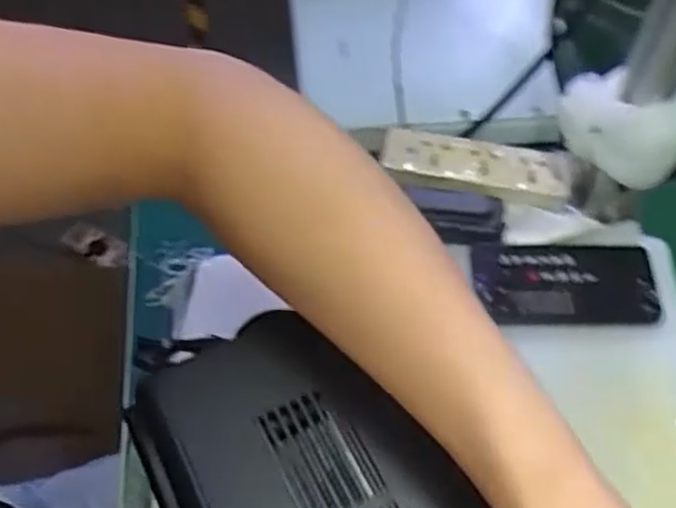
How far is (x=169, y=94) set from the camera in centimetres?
34.6

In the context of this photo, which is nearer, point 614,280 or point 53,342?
point 614,280

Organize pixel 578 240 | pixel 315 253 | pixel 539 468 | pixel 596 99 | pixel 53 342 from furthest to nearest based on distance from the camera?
pixel 53 342, pixel 578 240, pixel 596 99, pixel 315 253, pixel 539 468

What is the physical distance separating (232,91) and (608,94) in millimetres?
338

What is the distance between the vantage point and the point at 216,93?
352mm

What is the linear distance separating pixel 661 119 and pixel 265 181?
1.168 feet

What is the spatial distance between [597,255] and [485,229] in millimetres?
99

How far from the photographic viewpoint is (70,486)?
65.4 cm

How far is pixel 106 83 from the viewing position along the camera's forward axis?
0.340m

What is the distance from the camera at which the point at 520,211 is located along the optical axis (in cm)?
67.1

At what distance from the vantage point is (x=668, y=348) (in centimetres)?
59.6

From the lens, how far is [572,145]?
0.610 m

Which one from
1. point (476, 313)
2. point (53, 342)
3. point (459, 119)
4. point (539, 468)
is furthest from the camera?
point (53, 342)

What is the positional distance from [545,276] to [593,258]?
0.050m

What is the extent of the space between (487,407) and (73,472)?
1.693 feet

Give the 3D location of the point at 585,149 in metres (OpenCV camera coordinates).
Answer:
(0.203, -0.085, 0.603)

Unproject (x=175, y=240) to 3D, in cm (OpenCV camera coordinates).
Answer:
(-14.2, -1.2, 66.6)

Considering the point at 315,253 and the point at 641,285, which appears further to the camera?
the point at 641,285

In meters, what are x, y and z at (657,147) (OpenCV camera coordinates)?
(0.252, -0.084, 0.577)

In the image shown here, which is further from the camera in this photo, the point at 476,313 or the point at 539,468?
the point at 476,313

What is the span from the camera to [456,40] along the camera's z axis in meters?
0.856

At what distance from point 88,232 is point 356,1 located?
38.43 inches

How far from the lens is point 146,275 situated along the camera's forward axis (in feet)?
2.172
